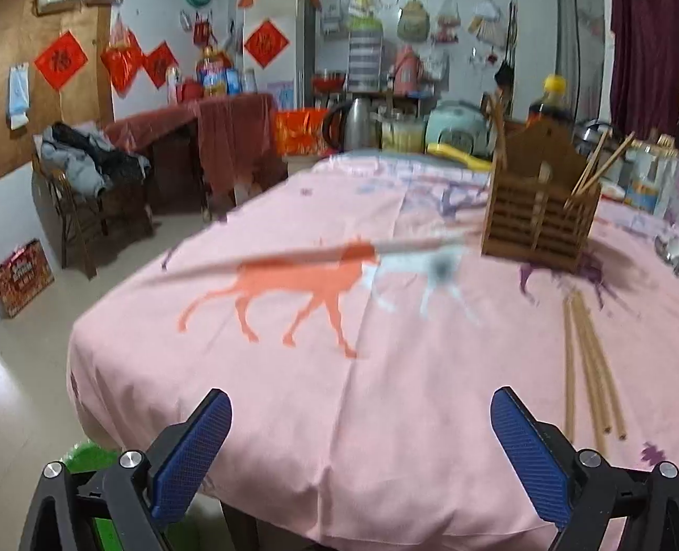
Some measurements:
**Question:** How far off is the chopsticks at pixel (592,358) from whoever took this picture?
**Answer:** 0.230 meters

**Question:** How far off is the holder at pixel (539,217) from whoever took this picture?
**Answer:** 0.349 meters

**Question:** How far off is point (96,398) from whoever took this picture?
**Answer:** 0.263 meters

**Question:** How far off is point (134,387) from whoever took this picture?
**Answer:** 0.228 meters

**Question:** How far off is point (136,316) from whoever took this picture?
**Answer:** 0.298 meters

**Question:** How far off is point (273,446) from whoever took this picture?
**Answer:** 0.184 meters

